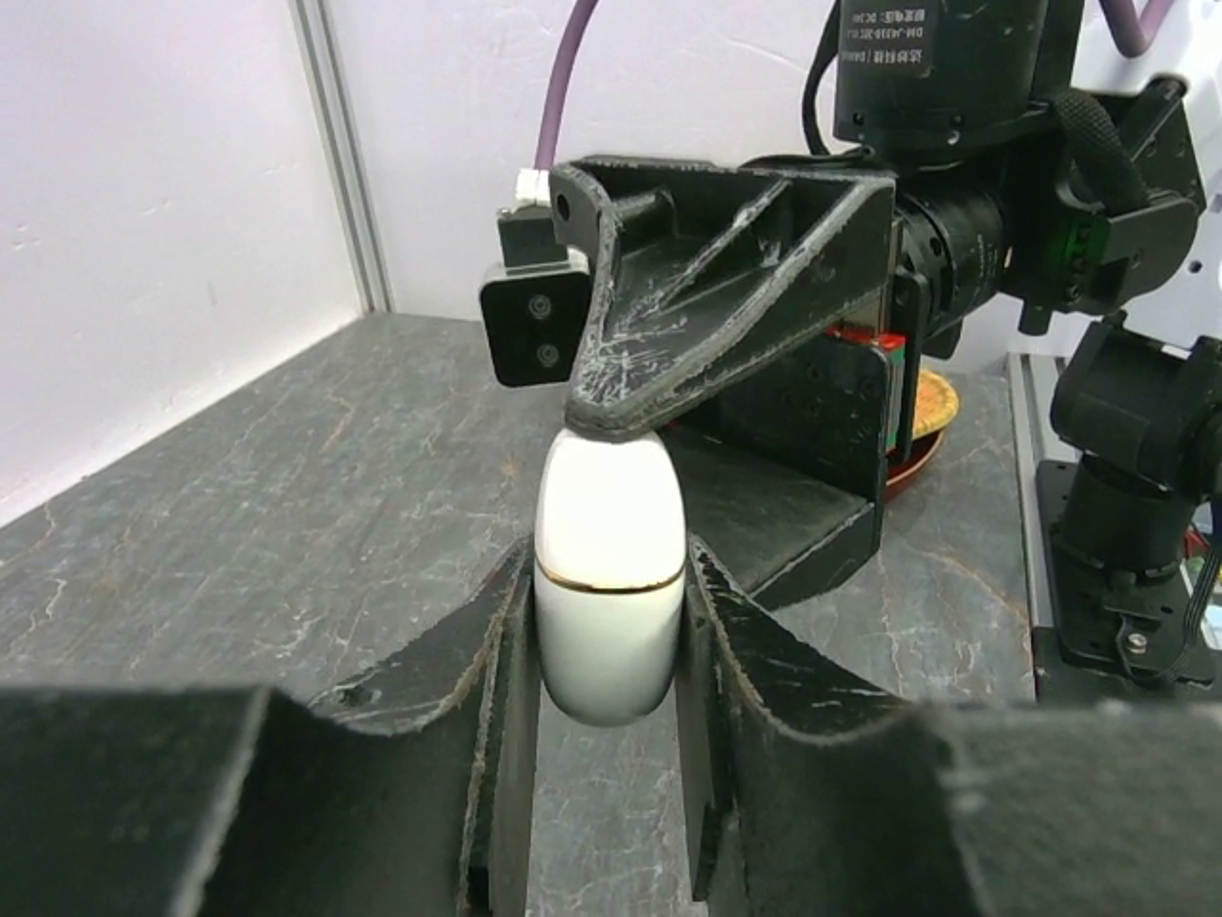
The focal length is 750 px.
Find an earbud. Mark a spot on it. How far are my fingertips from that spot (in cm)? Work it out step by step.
Where the fingertips would meet: at (613, 555), depth ≈ 14.9 cm
Earbud: at (608, 524), depth ≈ 10.9 cm
Forward = object depth − fingertip depth = 10.9 − 14.9 = -4.0 cm
Right of the fingertips ≈ 0.0 cm
Down from the fingertips ≈ -0.9 cm
Straight-line distance = √(forward² + right² + down²) = √((-4.0)² + 0.0² + (-0.9)²) = 4.1 cm
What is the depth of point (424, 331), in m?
0.842
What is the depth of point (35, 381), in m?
0.595
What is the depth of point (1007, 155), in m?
0.243
